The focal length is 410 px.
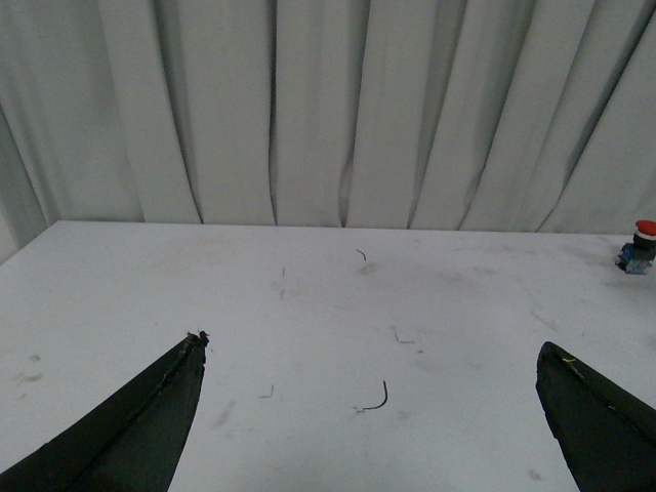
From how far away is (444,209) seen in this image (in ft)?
2.23

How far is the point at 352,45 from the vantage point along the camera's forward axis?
527 mm

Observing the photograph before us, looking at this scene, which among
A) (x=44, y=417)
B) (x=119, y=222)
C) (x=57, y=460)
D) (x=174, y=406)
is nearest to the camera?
(x=57, y=460)

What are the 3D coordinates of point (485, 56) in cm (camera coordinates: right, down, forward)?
(20.8, -25.9, 53.9)

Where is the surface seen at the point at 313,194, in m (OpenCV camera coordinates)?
(-0.025, -0.093, 0.656)

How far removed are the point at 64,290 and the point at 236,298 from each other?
22.7cm

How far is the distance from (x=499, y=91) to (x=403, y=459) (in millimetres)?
496

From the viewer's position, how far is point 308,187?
64.7 cm

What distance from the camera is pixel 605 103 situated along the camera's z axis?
0.58m

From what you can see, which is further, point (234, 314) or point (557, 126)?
point (557, 126)

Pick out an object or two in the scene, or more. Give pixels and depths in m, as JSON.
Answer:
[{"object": "red-capped button", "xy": [640, 246], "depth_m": 0.602}]

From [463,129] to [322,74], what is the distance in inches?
8.61

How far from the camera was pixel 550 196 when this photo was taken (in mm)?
665

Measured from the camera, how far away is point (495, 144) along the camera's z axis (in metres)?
0.60

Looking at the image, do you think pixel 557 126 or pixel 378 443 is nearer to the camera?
pixel 378 443

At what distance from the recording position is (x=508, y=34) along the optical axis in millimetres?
532

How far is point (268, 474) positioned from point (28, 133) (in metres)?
0.58

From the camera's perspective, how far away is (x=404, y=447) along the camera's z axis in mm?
357
